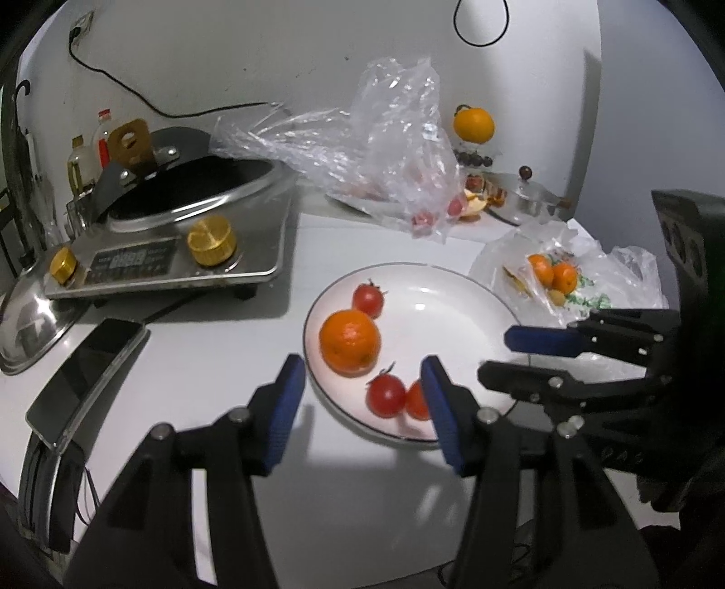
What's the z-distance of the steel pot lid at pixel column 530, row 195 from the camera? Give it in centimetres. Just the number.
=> 44.3
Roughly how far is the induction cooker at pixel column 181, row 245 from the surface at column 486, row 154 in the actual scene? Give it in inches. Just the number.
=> 25.3
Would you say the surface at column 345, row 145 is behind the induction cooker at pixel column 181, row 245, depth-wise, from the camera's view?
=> Yes
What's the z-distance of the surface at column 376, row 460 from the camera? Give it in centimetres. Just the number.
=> 15.4
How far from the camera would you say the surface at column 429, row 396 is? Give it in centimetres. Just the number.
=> 10.2
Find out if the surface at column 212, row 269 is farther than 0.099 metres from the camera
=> Yes
